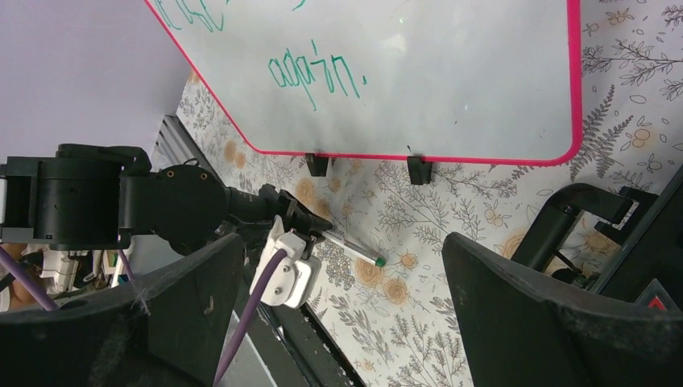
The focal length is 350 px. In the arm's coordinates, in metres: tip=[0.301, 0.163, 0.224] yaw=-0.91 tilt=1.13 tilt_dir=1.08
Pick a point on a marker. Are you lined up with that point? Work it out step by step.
Marker: at (352, 247)
Going straight down, the gripper lands at: (503, 235)
Gap right in the picture ≈ -0.174 m
Gap up in the picture ≈ -0.015 m
Picture right, in the arm's axes = (cos(yaw), sin(yaw)) = (cos(-0.91), sin(-0.91)) = (0.614, -0.790)
Picture up, in the arm's axes = (-sin(yaw), cos(yaw)) = (0.790, 0.614)
Move = gap right * picture right + gap up * picture up = -0.174 * (0.614, -0.790) + (-0.015) * (0.790, 0.614) = (-0.119, 0.128) m
Goal = tip + move = (0.301, 0.163) + (-0.119, 0.128) = (0.182, 0.291) m
Distance to move = sqrt((-0.119)^2 + 0.128^2) = 0.175 m
Lined up (within 0.02 m)? 0.175 >= 0.02, so no
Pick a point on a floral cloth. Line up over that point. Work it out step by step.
Floral cloth: at (382, 308)
Going straight down, the gripper lands at: (503, 235)
Gap right in the picture ≈ -0.135 m
Gap up in the picture ≈ -0.082 m
Picture right, in the arm's axes = (cos(yaw), sin(yaw)) = (cos(-0.91), sin(-0.91)) = (0.614, -0.790)
Picture up, in the arm's axes = (-sin(yaw), cos(yaw)) = (0.790, 0.614)
Move = gap right * picture right + gap up * picture up = -0.135 * (0.614, -0.790) + (-0.082) * (0.790, 0.614) = (-0.148, 0.056) m
Goal = tip + move = (0.301, 0.163) + (-0.148, 0.056) = (0.153, 0.219) m
Distance to move = sqrt((-0.148)^2 + 0.056^2) = 0.158 m
Already lined up (within 0.02 m)? 0.158 >= 0.02, so no
